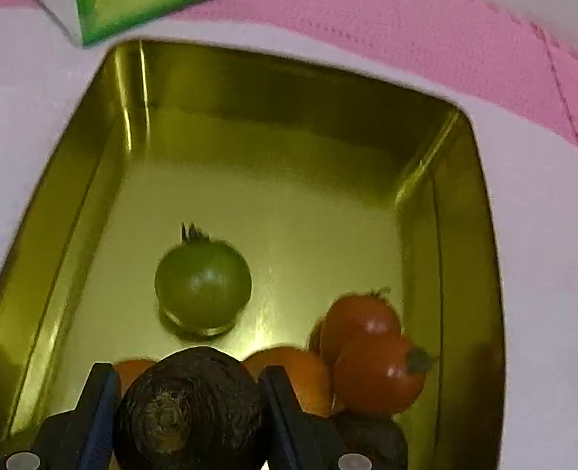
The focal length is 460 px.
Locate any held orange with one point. held orange not visible
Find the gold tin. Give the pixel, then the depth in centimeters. <65, 199>, 16.8 cm
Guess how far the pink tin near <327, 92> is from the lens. not found
